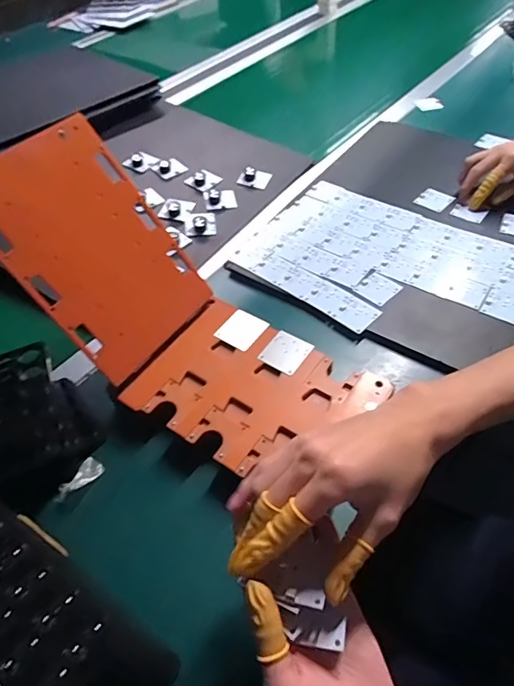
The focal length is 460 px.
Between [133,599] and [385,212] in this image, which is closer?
[133,599]

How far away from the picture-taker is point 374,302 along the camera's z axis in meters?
0.565

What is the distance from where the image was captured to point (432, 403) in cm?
32.9

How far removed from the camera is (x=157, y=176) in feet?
2.506

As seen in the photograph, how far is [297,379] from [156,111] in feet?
2.282

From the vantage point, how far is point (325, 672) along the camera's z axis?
279mm

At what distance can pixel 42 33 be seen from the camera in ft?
4.700

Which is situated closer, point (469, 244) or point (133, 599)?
point (133, 599)

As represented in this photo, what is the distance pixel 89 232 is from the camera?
0.465 m

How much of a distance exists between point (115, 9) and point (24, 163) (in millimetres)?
1294

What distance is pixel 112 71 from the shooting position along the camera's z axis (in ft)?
4.876

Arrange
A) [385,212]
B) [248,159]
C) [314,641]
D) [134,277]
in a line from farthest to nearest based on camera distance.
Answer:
[248,159] > [385,212] > [134,277] > [314,641]

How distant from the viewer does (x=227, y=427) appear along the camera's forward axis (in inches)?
17.61

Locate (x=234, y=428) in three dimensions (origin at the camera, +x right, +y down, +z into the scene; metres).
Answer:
(-0.022, 0.083, 0.446)

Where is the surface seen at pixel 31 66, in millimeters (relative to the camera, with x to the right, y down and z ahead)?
(-758, -930, 1543)

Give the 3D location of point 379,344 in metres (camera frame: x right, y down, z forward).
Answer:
(0.143, 0.002, 0.535)

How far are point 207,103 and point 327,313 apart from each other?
1.208 m

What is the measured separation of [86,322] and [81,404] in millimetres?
108

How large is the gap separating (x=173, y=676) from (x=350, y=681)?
159mm

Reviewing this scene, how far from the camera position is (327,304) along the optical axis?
22.29 inches

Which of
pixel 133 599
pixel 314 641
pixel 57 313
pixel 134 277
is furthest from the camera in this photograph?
pixel 134 277

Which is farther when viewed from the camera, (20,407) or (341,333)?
(341,333)

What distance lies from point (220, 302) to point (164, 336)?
8.5 centimetres
